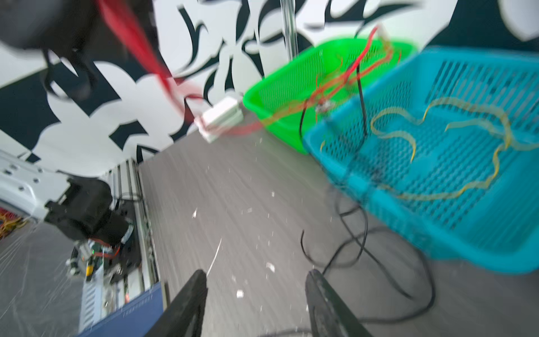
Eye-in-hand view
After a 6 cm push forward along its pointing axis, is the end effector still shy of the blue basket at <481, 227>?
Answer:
Yes
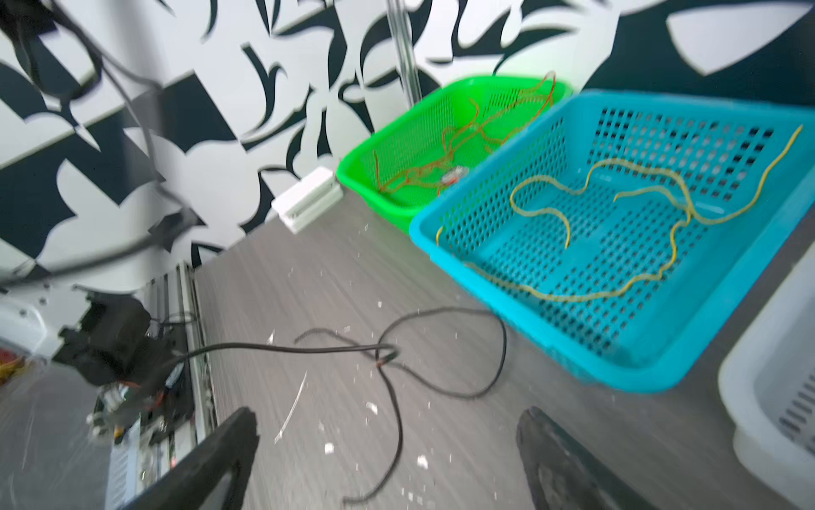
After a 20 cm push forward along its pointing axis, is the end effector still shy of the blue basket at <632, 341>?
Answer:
No
